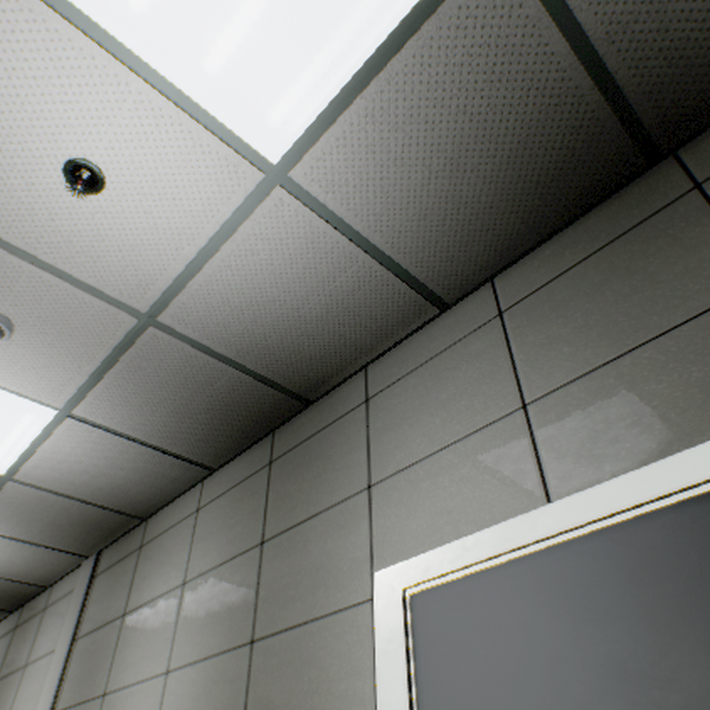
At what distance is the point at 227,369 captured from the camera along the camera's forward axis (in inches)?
112

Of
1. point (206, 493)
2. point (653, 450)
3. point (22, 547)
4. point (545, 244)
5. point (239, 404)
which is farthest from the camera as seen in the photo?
point (22, 547)

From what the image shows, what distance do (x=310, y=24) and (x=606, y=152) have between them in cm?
111

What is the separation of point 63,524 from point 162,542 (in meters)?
0.99

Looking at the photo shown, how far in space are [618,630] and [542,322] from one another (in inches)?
43.9

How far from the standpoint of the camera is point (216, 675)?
2580mm

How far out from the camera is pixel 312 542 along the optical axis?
98.6 inches

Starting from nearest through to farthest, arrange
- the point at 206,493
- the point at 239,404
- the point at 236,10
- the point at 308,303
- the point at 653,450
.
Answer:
the point at 653,450, the point at 236,10, the point at 308,303, the point at 239,404, the point at 206,493

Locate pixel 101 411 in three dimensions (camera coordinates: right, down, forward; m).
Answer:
(-1.44, 0.33, 3.11)

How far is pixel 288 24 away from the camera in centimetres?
168

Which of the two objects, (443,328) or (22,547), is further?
(22,547)

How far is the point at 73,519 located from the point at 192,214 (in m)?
3.07

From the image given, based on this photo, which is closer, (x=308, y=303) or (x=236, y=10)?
(x=236, y=10)

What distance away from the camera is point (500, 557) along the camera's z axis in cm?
172

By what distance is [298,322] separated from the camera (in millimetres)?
2591

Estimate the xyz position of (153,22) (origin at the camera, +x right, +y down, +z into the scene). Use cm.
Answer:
(-59, -98, 168)

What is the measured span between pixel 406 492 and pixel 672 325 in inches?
45.4

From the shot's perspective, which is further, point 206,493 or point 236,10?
point 206,493

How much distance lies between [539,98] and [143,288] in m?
1.75

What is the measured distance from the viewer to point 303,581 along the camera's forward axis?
242 centimetres

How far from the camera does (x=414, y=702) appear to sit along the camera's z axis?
1.70m

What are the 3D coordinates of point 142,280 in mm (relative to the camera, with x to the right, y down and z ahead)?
(-921, -317, 2399)

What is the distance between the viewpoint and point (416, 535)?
80.3 inches
